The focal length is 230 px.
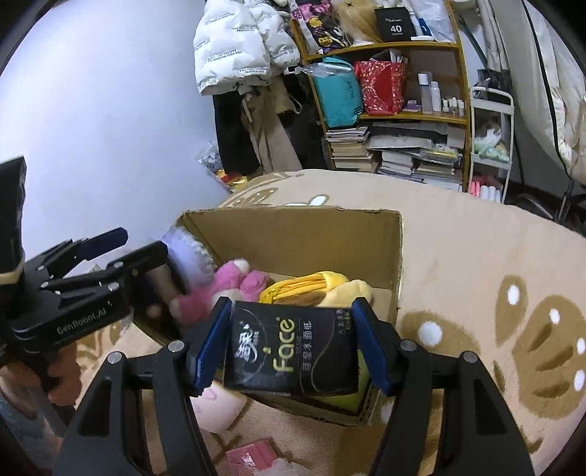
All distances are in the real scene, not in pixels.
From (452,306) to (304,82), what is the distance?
1.198 metres

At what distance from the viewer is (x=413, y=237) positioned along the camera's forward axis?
0.917ft

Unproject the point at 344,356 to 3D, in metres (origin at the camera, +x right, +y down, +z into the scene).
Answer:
(0.024, 0.053, 0.094)

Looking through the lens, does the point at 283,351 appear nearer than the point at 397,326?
Yes

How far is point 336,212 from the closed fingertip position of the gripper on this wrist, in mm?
83

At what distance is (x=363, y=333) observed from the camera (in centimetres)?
9.2

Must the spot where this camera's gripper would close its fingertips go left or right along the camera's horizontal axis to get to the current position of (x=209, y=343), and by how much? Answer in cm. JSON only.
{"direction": "left", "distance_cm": 3.3}

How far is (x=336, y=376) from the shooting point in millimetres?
88

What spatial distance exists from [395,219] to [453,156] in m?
0.920

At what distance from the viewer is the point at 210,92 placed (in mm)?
695

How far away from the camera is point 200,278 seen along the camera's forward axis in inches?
7.94

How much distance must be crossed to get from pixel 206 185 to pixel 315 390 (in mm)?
1310

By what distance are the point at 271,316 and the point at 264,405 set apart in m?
0.146

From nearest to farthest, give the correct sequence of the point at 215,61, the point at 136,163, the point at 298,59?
the point at 215,61
the point at 298,59
the point at 136,163

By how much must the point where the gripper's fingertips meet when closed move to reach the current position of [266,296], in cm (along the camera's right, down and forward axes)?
(-2.2, 0.7, 5.2)

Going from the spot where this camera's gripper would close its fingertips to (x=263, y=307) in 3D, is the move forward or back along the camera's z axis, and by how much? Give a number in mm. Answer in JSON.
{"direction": "back", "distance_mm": 23}

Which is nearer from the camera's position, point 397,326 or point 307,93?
point 397,326

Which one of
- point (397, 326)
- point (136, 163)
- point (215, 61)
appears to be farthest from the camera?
point (136, 163)

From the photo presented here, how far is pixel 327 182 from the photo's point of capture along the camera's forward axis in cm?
45.6

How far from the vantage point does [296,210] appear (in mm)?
190

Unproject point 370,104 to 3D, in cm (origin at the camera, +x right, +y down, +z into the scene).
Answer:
(33.1, -58.8, 79.2)

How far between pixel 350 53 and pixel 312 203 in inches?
32.23

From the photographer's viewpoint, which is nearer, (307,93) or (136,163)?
(136,163)

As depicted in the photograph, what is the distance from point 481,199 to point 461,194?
41mm

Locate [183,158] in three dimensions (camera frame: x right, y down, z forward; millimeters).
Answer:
(-595, -460, 1070)

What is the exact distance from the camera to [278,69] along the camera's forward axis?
756 millimetres

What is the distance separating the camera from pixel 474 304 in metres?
0.179
